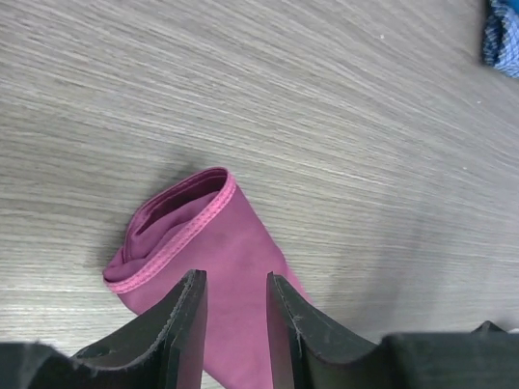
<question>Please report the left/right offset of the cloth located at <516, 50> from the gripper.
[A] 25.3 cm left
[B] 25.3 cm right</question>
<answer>[B]</answer>
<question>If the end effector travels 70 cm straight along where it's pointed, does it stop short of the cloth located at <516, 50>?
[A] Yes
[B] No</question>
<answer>[B]</answer>
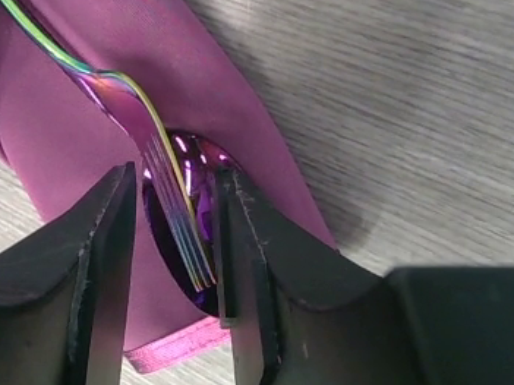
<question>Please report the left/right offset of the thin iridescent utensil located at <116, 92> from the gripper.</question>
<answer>1.6 cm left.</answer>
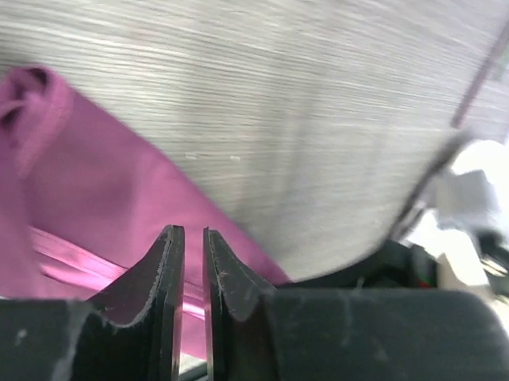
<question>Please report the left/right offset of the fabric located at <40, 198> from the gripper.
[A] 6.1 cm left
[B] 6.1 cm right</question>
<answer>[A]</answer>
